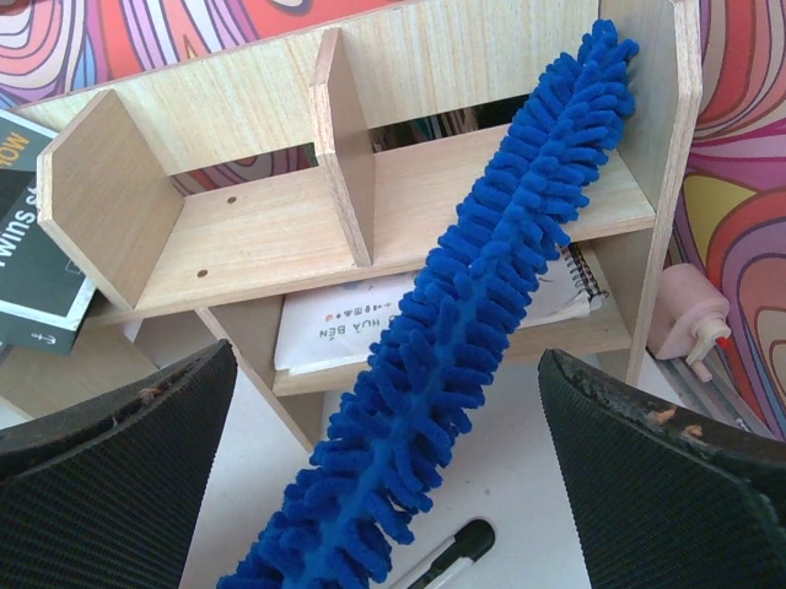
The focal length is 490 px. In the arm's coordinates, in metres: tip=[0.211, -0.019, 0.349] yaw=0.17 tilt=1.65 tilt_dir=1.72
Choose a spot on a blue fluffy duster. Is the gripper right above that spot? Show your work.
Blue fluffy duster: at (394, 430)
Going straight down, the gripper lands at: (437, 479)
Error right in the image ≈ -0.014 m
Error up in the image ≈ 0.017 m
Image right, in the arm's axes = (cos(yaw), sin(yaw)) = (cos(0.17), sin(0.17)) = (0.986, 0.169)
Image up, in the arm's axes = (-sin(yaw), cos(yaw)) = (-0.169, 0.986)
Move = error right · image right + error up · image up = -0.014 · (0.986, 0.169) + 0.017 · (-0.169, 0.986) = (-0.017, 0.014) m
Goal = tip + move = (0.211, -0.019) + (-0.017, 0.014) = (0.194, -0.005) m
Length of the move = √((-0.017)² + 0.014²) = 0.022 m
Lined up (within 0.02 m)? 0.022 ≥ 0.02, so no
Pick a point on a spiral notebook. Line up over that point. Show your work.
Spiral notebook: at (328, 328)
Going straight down, the gripper lands at: (437, 479)
Error right in the image ≈ -0.110 m
Error up in the image ≈ 0.208 m
Image right, in the arm's axes = (cos(yaw), sin(yaw)) = (cos(0.17), sin(0.17)) = (0.986, 0.169)
Image up, in the arm's axes = (-sin(yaw), cos(yaw)) = (-0.169, 0.986)
Move = error right · image right + error up · image up = -0.110 · (0.986, 0.169) + 0.208 · (-0.169, 0.986) = (-0.144, 0.186) m
Goal = tip + move = (0.211, -0.019) + (-0.144, 0.186) = (0.067, 0.167) m
Length of the move = √((-0.144)² + 0.186²) = 0.235 m
Lined up before moving (within 0.02 m)? 0.235 ≥ 0.02, so no
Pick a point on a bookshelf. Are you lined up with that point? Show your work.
Bookshelf: at (219, 254)
Going straight down, the gripper lands at: (437, 479)
Error right in the image ≈ -0.161 m
Error up in the image ≈ 0.200 m
Image right, in the arm's axes = (cos(yaw), sin(yaw)) = (cos(0.17), sin(0.17)) = (0.986, 0.169)
Image up, in the arm's axes = (-sin(yaw), cos(yaw)) = (-0.169, 0.986)
Move = error right · image right + error up · image up = -0.161 · (0.986, 0.169) + 0.200 · (-0.169, 0.986) = (-0.193, 0.170) m
Goal = tip + move = (0.211, -0.019) + (-0.193, 0.170) = (0.018, 0.151) m
Length of the move = √((-0.193)² + 0.170²) = 0.257 m
Lined up (within 0.02 m)? 0.257 ≥ 0.02, so no
